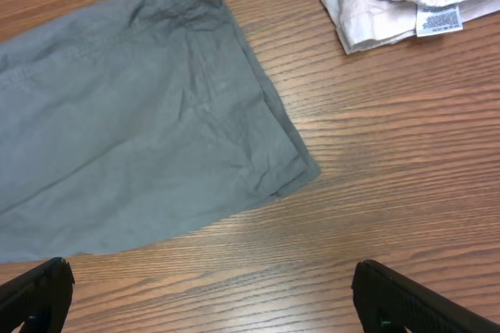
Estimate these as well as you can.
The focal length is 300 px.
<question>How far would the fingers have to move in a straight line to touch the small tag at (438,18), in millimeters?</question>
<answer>345</answer>
